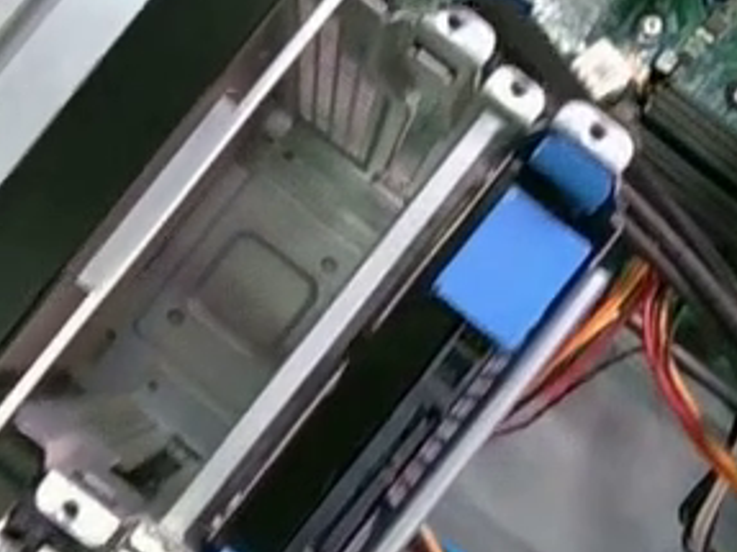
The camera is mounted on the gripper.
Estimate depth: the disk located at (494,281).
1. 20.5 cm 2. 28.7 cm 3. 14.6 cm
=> 1
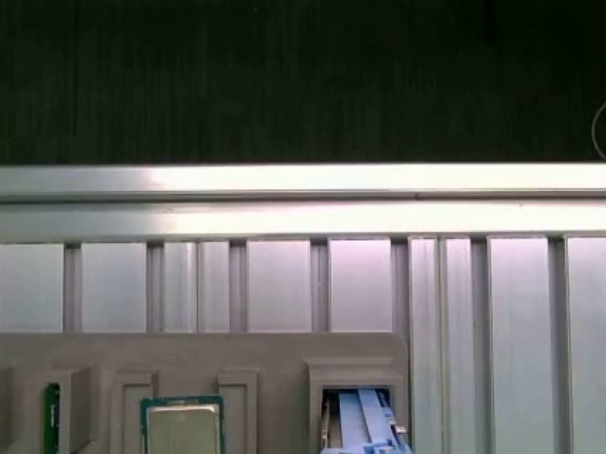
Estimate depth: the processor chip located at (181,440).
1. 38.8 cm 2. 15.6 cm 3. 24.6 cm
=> 3
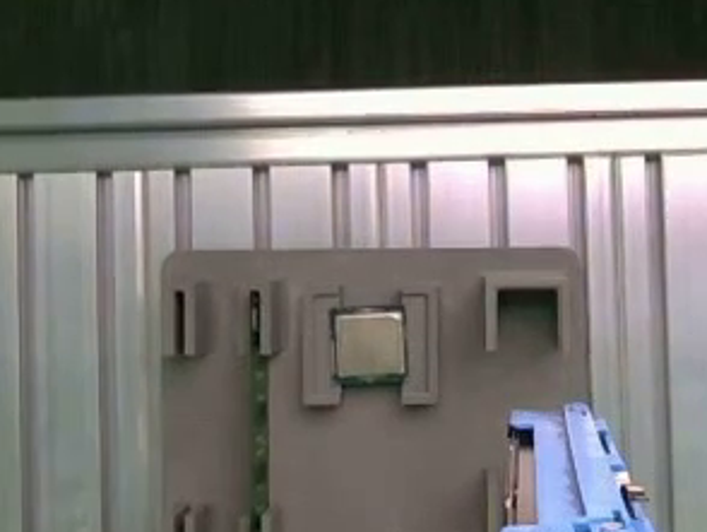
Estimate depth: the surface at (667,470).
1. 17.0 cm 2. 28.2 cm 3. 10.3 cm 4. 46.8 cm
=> 4
